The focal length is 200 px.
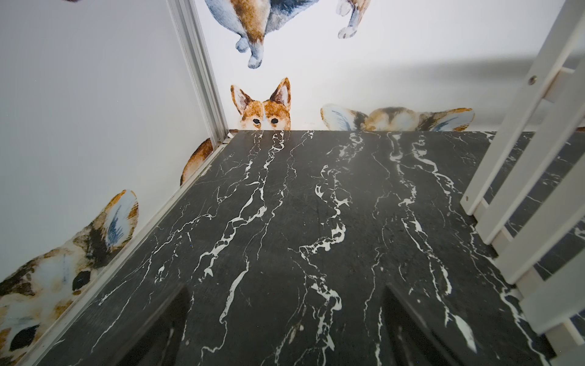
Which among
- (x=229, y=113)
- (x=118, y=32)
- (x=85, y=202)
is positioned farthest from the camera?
(x=229, y=113)

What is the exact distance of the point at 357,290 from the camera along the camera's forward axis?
0.626 ft

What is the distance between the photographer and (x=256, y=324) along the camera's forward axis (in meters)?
0.179

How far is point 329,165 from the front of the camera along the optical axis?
1.149 feet

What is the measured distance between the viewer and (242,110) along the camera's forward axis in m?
0.503

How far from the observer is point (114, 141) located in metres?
0.295

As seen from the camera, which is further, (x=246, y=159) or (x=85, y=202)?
(x=246, y=159)

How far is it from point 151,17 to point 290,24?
0.232 metres

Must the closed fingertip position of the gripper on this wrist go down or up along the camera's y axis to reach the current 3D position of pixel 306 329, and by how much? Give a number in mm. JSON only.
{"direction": "down", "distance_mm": 68}

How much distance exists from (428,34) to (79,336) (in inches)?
23.01

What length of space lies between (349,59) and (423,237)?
12.62 inches

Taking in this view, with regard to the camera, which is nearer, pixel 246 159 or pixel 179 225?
pixel 179 225

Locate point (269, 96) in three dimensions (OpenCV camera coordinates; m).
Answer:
(-0.038, -0.176, 0.468)

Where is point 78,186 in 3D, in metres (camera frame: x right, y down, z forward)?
(-0.260, 0.009, 0.255)

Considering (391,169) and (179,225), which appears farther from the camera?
(391,169)

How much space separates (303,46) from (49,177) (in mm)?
413

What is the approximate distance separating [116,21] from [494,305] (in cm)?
51.8

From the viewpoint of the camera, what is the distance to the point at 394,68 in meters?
0.382

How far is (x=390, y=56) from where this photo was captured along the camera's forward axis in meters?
0.372

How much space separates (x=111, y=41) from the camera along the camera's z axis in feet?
0.912

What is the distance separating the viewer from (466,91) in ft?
1.229

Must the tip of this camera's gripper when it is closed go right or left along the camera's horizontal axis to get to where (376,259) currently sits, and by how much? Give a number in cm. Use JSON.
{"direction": "right", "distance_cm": 9.4}

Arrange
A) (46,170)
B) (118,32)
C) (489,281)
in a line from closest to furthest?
(489,281), (46,170), (118,32)

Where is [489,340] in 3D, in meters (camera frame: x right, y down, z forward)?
(0.152, 0.114, 0.153)

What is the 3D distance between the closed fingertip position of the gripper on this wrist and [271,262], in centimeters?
13.3

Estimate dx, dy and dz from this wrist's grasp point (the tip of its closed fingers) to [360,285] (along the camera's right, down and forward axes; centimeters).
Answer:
(7.1, 4.4, 9.9)

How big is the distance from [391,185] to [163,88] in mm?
414
